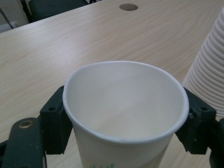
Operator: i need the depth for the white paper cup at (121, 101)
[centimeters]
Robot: 10.3 centimeters
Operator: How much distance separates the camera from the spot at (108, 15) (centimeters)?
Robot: 36.0 centimeters
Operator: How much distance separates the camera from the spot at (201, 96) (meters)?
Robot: 0.180 meters
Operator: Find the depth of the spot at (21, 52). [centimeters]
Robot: 26.0 centimeters
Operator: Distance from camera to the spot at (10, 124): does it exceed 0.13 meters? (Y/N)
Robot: Y
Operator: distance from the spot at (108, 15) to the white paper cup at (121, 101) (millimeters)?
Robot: 311 millimeters
